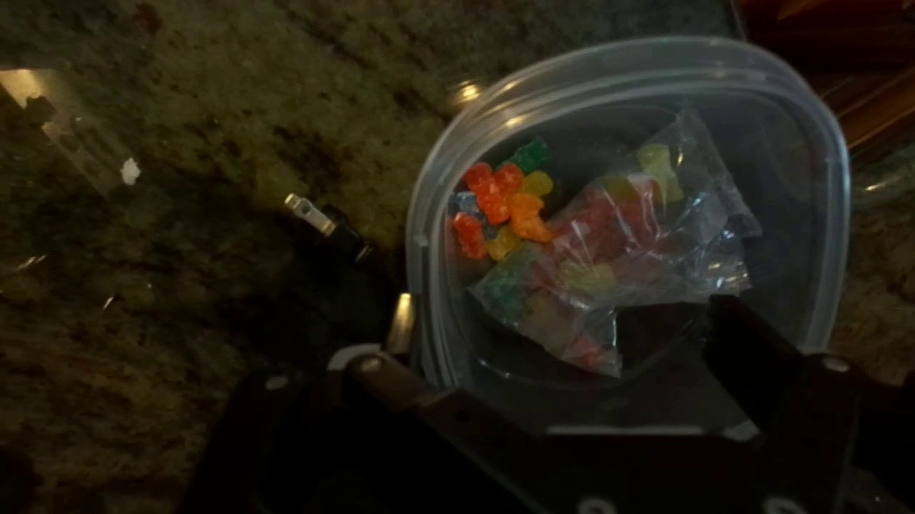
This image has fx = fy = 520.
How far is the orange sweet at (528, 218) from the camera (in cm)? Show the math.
Physical span ≈ 2.3 cm
Opposite edges: (520, 192), (535, 241)
Span in the image = √((535 - 520)² + (241 - 192)²) = 51 px
Depth = focal length · physical span / span in the image = 520 · 2.3 / 51 = 23.5 cm
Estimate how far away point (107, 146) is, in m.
0.218
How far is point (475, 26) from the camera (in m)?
0.226
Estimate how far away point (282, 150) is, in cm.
23.0
